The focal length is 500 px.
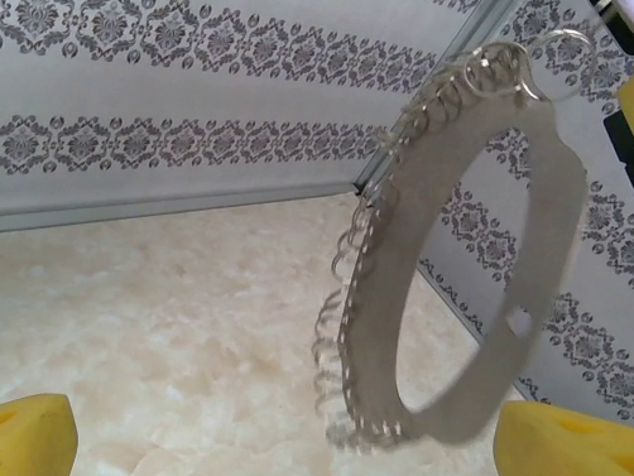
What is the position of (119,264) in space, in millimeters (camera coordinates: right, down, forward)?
(-206, 28, 505)

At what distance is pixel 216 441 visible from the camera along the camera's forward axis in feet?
1.40

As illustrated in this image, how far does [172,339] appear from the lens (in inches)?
18.72

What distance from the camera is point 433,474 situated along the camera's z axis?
1.693ft

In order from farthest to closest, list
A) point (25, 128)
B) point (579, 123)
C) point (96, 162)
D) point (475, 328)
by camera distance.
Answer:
point (475, 328) > point (579, 123) > point (96, 162) > point (25, 128)

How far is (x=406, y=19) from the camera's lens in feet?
2.13

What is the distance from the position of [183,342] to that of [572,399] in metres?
0.56

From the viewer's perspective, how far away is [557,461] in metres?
0.08

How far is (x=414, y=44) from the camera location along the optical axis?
70.2 cm

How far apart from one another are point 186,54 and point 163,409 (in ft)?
1.12

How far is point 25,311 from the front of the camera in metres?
0.42

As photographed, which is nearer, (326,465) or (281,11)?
(326,465)

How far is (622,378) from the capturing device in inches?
26.54

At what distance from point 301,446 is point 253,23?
16.74 inches

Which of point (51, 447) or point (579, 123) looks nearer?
point (51, 447)

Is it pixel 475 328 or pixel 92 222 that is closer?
pixel 92 222

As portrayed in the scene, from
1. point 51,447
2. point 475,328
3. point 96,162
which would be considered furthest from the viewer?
point 475,328

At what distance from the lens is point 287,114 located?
2.151 feet

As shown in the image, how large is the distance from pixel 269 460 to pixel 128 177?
1.142 feet

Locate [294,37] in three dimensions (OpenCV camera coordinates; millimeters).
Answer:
(-25, -228, 563)

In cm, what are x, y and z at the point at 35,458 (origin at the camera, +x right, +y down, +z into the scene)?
(-4.7, 3.7, 7.8)

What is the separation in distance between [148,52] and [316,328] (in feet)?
1.12

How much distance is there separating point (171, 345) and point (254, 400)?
0.10 metres
